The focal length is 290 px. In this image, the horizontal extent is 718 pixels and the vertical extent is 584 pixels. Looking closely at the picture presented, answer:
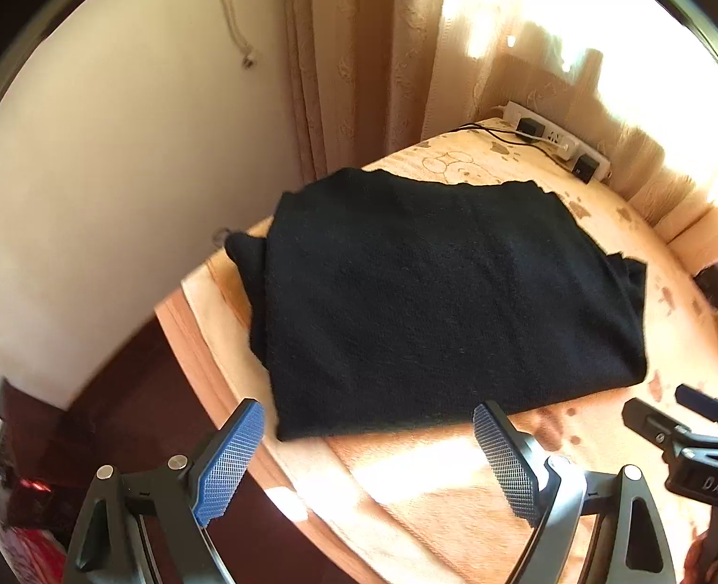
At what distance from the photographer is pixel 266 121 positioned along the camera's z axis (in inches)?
27.42

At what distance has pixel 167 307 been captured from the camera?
0.727 ft

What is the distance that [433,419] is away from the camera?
165mm

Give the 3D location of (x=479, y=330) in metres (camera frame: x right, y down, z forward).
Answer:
(0.085, 0.026, 0.190)

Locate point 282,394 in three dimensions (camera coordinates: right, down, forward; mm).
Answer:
(-46, 60, 160)

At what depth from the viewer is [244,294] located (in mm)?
227

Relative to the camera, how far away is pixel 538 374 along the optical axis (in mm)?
177

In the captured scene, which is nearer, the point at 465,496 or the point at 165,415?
the point at 465,496

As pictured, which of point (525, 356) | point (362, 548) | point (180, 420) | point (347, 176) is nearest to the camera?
point (362, 548)

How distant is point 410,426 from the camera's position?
6.44 inches

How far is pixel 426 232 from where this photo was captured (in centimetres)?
23.3

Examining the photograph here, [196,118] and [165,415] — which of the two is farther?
[165,415]

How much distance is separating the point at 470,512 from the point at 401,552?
5.4 cm

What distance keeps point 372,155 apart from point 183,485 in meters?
0.85

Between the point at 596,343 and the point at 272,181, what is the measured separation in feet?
3.15

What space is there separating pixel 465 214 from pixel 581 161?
324 millimetres

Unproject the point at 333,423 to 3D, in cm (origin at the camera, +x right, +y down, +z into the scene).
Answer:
(-1.6, 7.7, 15.8)

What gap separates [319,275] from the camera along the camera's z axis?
200 mm

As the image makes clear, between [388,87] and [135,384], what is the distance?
5.034 ft

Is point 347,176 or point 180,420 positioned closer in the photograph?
point 347,176

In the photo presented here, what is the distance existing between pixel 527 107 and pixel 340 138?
1.564 ft

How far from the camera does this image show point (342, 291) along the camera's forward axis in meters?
0.20

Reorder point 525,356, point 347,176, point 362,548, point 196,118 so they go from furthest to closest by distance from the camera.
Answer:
point 196,118 > point 347,176 > point 525,356 > point 362,548
